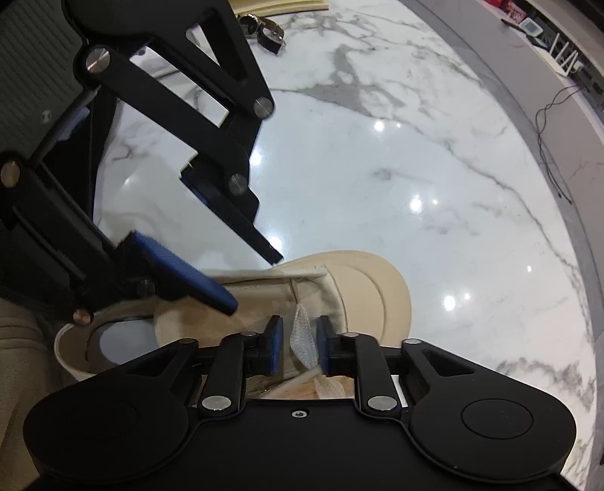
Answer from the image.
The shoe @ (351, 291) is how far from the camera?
6.6 in
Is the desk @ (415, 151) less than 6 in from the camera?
nope
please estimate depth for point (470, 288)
9.3 in
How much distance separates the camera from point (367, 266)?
6.9 in
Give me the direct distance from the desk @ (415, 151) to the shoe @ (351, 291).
7.9 in
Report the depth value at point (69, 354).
4.8 in
